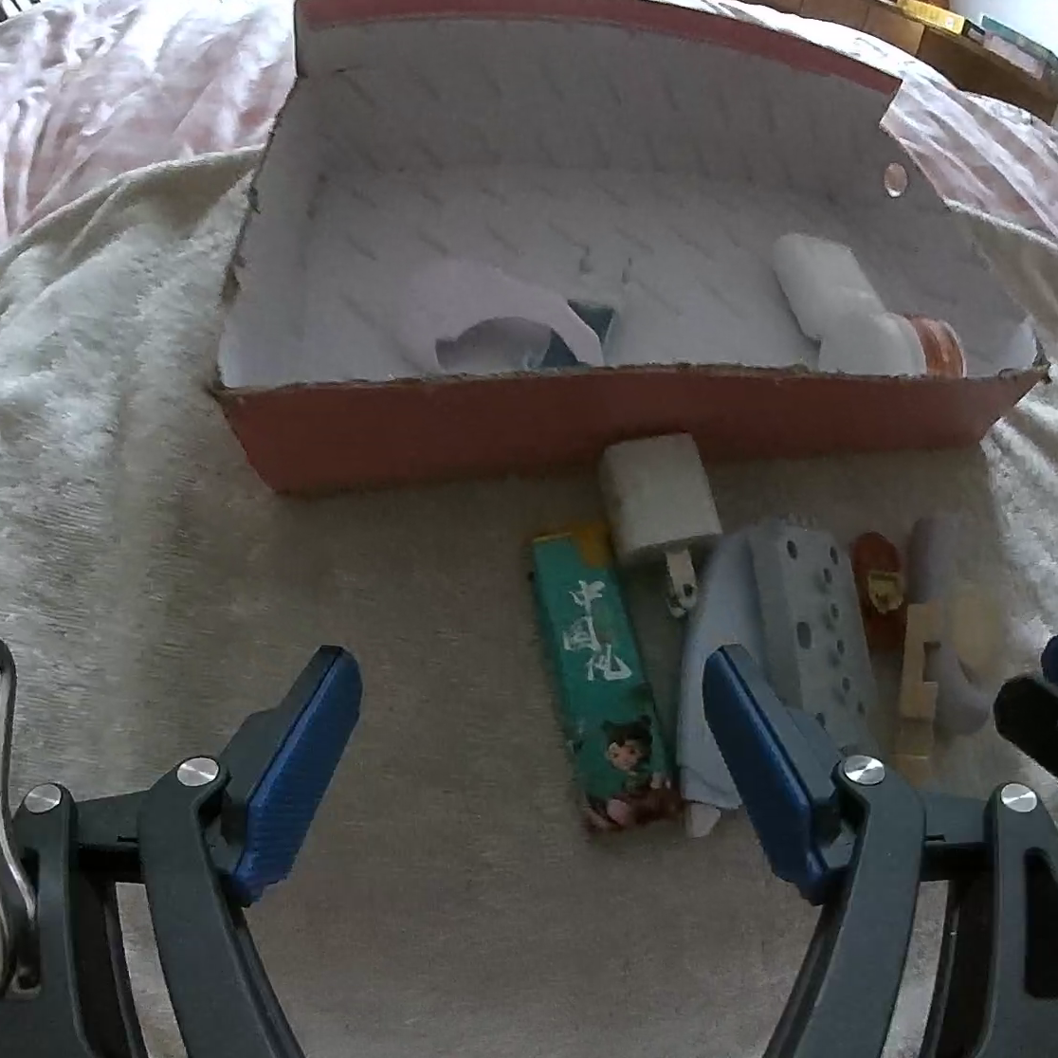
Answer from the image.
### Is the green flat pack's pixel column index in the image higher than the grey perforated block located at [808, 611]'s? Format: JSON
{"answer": "no"}

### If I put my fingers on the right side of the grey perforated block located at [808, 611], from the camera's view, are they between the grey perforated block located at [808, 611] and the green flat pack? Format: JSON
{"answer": "no"}

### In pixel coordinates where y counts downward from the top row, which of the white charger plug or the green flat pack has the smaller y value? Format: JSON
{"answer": "the white charger plug"}

